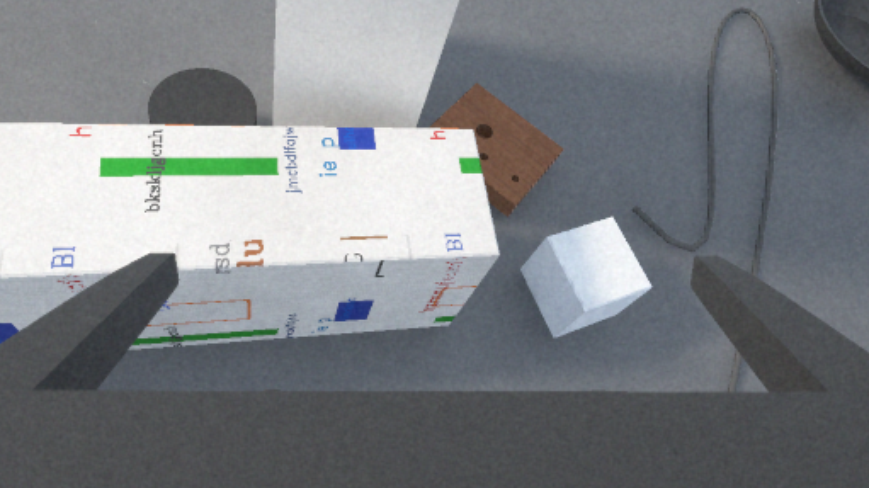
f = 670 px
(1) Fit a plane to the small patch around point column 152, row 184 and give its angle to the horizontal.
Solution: approximately 0°
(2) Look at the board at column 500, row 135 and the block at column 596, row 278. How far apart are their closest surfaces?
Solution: approximately 29 mm
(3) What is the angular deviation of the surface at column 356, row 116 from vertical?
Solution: approximately 0°
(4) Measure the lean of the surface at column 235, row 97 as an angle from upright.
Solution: approximately 90°
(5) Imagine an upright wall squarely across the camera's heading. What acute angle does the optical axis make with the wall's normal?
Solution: approximately 61°
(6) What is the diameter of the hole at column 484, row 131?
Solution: approximately 9 mm
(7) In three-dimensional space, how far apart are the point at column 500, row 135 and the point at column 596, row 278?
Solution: approximately 98 mm
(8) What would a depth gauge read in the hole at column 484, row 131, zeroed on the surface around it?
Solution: approximately 9 mm
